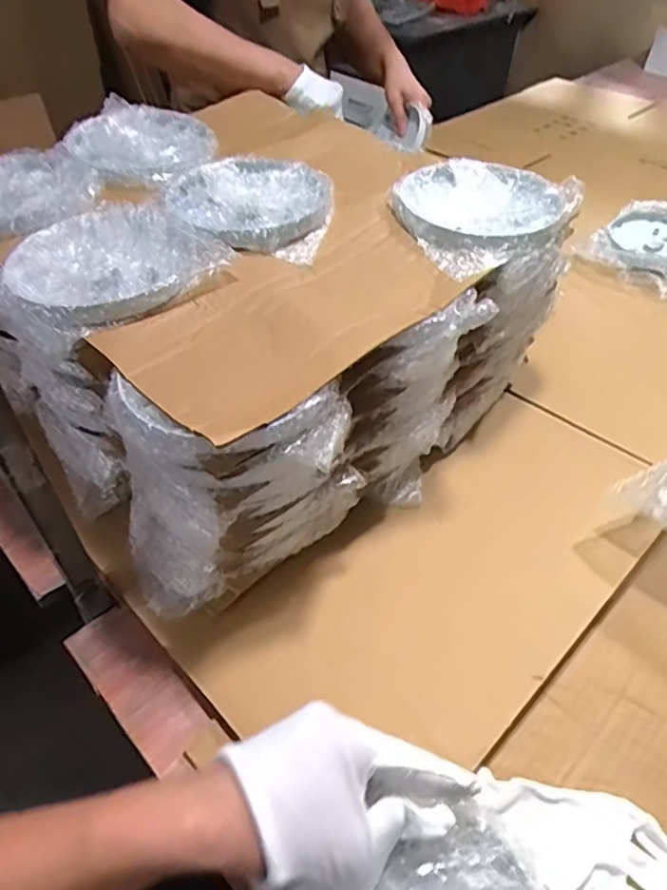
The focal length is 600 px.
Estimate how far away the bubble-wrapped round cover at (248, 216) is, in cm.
51.6
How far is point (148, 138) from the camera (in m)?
0.562
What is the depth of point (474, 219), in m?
0.497
